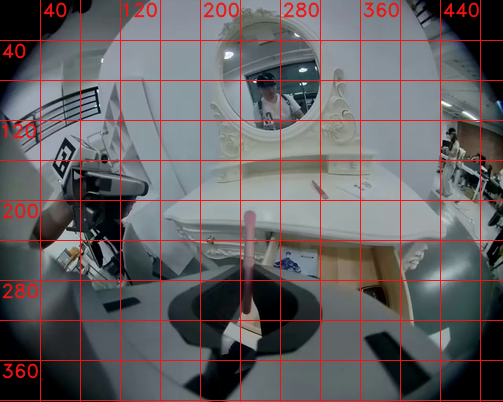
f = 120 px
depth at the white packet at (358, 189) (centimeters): 27
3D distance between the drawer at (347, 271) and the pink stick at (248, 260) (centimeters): 30
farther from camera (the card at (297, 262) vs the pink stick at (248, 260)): card
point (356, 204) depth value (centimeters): 23
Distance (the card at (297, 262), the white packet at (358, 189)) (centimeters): 28
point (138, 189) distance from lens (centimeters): 15
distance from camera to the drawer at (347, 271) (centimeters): 23
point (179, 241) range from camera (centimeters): 109
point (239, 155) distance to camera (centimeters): 62
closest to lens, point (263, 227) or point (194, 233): point (263, 227)
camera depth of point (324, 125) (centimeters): 38
